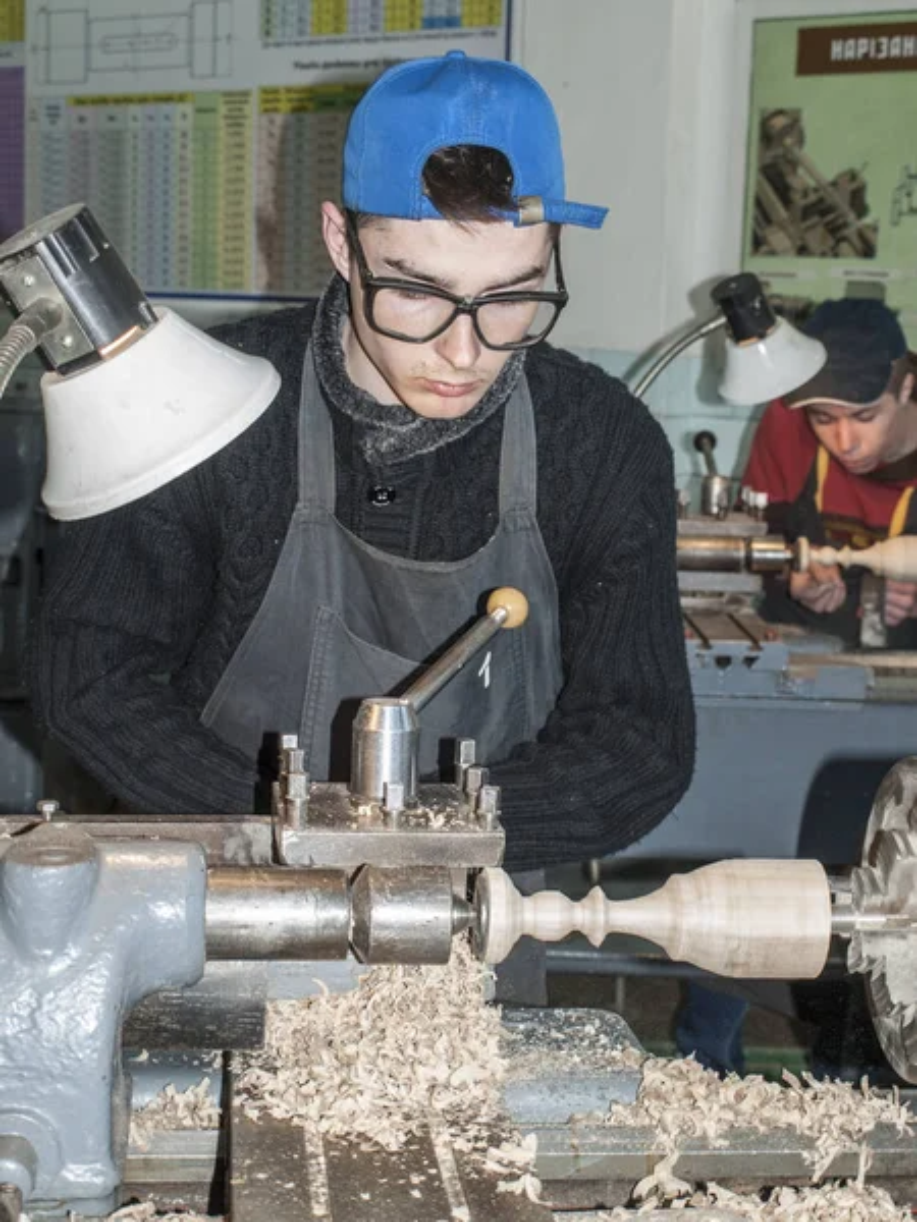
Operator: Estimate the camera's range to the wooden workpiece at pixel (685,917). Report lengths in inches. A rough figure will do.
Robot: I'd estimate 56 in.
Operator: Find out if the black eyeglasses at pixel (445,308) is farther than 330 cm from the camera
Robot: no
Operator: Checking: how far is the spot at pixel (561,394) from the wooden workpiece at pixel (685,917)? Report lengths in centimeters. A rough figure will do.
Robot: The distance is about 66 cm.
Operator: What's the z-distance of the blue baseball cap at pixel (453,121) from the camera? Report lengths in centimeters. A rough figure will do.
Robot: It's about 175 cm away.
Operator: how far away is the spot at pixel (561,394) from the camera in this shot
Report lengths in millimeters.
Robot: Estimated at 1983 mm.
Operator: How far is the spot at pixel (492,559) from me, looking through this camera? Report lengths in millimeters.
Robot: It's roughly 1965 mm from the lens.
